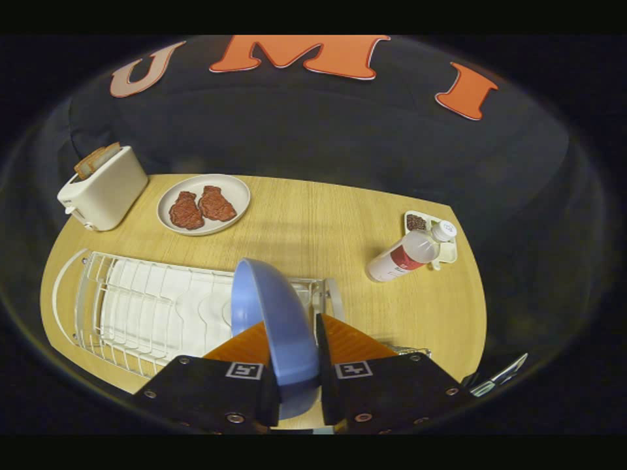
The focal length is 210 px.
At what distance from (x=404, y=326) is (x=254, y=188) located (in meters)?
0.455

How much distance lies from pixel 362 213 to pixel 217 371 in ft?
1.496

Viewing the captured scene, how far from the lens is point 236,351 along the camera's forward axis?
0.280ft

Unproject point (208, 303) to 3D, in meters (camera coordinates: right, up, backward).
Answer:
(-0.166, -0.124, -0.294)

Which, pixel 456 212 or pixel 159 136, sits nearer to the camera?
pixel 159 136

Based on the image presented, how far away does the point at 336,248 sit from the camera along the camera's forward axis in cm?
41.1

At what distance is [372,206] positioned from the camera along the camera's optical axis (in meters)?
0.497

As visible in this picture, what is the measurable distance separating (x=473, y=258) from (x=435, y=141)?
1.216 ft

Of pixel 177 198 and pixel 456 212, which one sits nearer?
pixel 177 198

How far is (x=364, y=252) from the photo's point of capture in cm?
41.7

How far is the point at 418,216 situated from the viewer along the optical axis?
498 mm

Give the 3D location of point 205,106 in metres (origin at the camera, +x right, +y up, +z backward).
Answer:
(-0.240, 0.351, -0.365)

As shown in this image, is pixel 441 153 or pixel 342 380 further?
pixel 441 153

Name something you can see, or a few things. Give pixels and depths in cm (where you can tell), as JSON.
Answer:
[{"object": "cream toaster", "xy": [103, 189]}, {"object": "wooden worktop", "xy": [326, 222], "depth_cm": 44.4}, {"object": "clear bottle", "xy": [408, 254]}, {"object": "blue plate", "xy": [274, 320], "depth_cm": 9.5}, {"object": "pale dish", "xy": [235, 189], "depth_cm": 42.9}, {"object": "small white tray", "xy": [447, 251], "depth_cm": 44.8}]

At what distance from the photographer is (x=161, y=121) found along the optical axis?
0.376 metres

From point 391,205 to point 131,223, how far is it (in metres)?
0.620

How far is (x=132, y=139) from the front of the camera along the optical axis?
0.397 meters

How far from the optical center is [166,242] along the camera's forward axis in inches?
13.44
